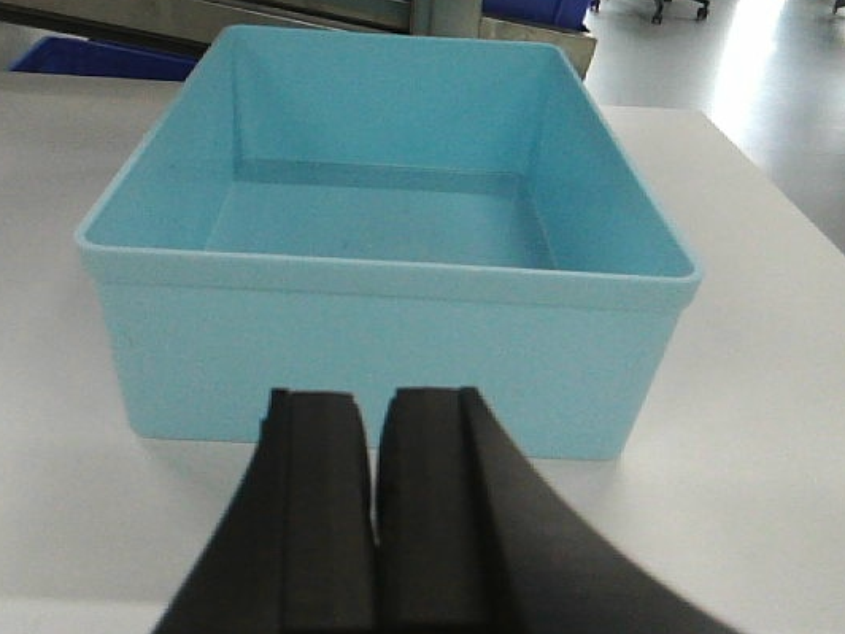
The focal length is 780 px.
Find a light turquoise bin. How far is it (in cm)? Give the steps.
Location: (386, 334)
Opposite edges: (80, 226), (692, 257)
Size in pixels = sqrt((692 - 80)**2 + (257 - 226)**2) = 613 px
Physical size ~ 23.9 cm
Depth = focal length * physical size / size in pixels = 780 * 23.9 / 613 = 30.4 cm
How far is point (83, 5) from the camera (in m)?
0.757
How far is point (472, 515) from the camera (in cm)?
8.7
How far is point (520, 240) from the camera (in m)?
0.521
